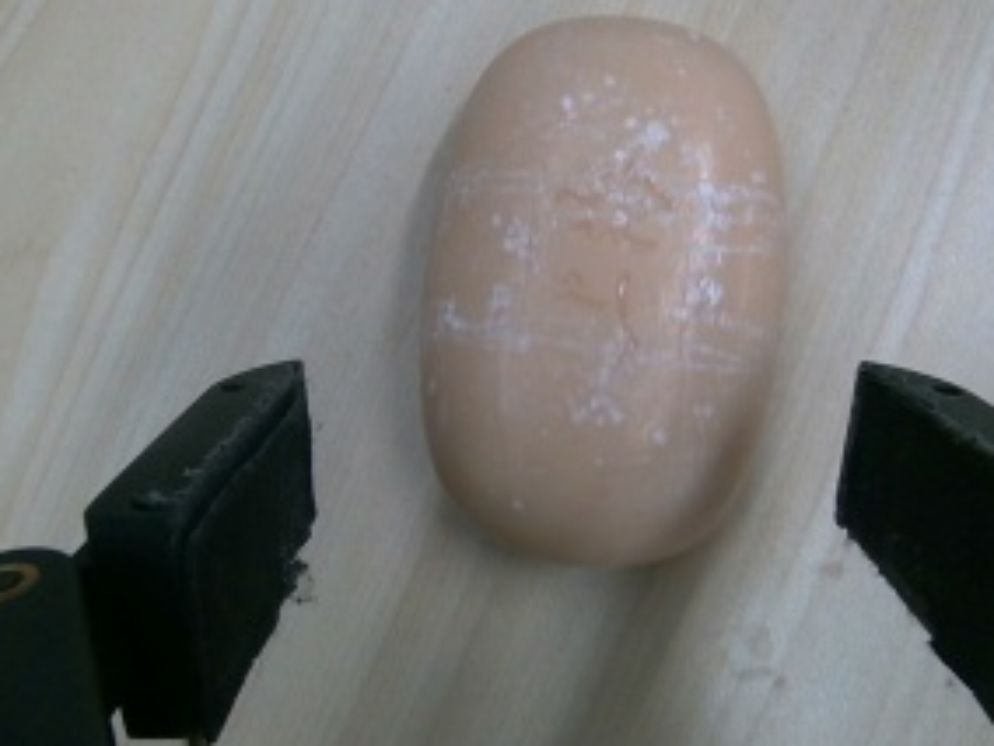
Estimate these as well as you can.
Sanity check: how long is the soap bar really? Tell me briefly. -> around 8.9 centimetres
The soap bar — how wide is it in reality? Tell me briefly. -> Around 5.5 centimetres, I'd say.
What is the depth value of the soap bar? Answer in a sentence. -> That's 11.5 centimetres.
